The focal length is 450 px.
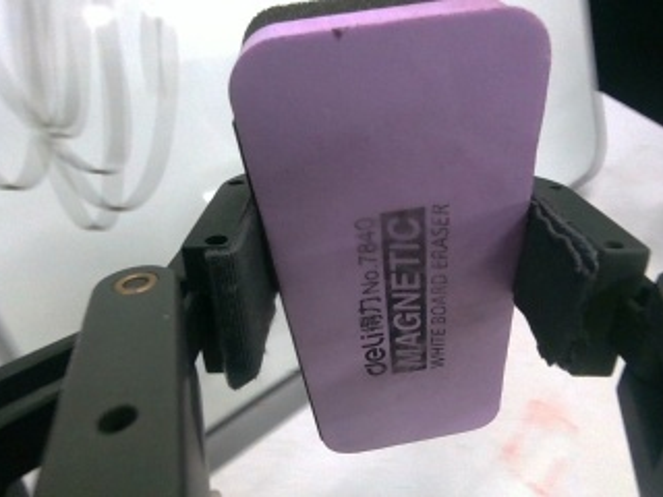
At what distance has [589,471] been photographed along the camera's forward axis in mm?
215

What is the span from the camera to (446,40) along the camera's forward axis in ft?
0.237

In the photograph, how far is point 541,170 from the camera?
11.70 inches

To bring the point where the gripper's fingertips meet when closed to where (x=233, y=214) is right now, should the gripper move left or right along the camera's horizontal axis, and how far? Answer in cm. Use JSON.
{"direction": "left", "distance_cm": 3.2}

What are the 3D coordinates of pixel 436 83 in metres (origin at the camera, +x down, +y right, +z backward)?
(-0.028, 0.018, -0.076)

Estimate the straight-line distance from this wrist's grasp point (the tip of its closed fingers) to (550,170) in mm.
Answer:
248

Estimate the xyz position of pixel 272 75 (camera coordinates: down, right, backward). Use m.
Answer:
(-0.029, -0.010, -0.075)

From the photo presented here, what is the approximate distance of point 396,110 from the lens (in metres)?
0.078

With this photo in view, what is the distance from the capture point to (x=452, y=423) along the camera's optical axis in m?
0.116

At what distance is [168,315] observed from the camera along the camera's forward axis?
7.0 cm

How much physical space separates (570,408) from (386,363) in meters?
0.186

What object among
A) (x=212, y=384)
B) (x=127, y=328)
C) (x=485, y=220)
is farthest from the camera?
(x=212, y=384)

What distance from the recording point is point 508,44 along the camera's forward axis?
0.073 m

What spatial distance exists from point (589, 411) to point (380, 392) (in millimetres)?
191

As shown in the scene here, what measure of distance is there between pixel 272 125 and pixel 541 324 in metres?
0.066

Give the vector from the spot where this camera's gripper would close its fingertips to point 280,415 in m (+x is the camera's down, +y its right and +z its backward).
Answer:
(0.084, -0.036, -0.109)

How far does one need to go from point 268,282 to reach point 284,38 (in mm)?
50

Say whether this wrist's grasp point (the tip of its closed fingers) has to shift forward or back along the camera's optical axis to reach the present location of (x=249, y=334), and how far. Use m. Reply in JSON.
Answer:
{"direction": "back", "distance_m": 0.023}

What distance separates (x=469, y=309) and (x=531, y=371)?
0.580ft

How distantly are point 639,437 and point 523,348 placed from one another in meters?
0.200

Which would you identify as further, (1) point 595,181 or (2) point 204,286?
(1) point 595,181

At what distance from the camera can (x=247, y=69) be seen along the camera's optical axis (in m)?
0.075

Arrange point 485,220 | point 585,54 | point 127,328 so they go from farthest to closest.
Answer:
point 585,54 → point 485,220 → point 127,328

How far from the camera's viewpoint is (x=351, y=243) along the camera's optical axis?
0.093m

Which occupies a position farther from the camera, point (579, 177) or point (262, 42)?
point (579, 177)

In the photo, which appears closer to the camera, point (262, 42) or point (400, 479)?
point (262, 42)

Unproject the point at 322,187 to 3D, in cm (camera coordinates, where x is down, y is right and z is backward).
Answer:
(-1.2, -0.2, -8.5)
